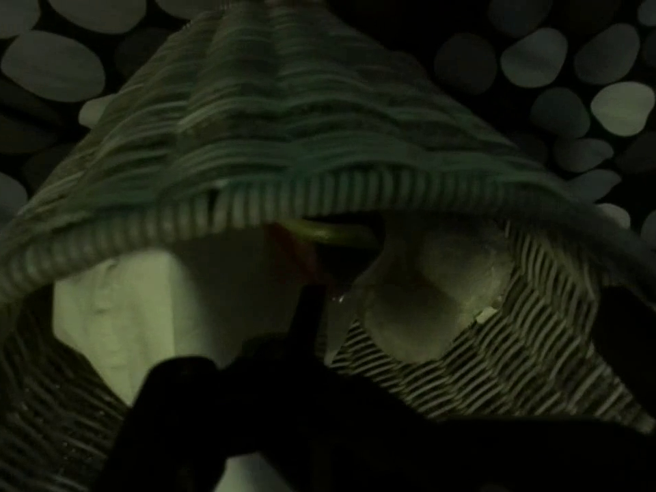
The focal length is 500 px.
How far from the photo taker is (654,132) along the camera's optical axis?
36.7 centimetres

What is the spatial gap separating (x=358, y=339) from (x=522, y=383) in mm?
124

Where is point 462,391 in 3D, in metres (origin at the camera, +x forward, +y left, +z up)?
(0.304, -0.084, -0.090)

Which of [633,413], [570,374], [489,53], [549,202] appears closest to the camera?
[549,202]

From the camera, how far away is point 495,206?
108 mm

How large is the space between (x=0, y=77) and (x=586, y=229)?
0.363 m

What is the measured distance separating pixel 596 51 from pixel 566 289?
197mm

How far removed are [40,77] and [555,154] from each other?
0.366 m

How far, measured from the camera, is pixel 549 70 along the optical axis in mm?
341

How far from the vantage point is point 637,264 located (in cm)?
13.5

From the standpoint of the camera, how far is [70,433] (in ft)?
0.817

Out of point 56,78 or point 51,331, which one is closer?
point 51,331

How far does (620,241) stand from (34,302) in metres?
0.231

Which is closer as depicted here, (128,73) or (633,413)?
(633,413)

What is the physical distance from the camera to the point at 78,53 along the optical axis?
329mm

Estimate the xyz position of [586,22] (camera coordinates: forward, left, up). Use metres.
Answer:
(0.321, -0.172, 0.148)

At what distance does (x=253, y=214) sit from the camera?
0.100m

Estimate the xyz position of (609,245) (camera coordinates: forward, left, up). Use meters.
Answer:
(0.125, -0.073, 0.000)

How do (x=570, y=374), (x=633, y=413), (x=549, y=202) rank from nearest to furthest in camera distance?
(x=549, y=202), (x=633, y=413), (x=570, y=374)

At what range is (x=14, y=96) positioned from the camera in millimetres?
345

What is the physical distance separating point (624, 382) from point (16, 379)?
0.237 metres

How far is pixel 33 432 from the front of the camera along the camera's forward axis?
23.1cm

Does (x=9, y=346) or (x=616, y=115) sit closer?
(x=9, y=346)
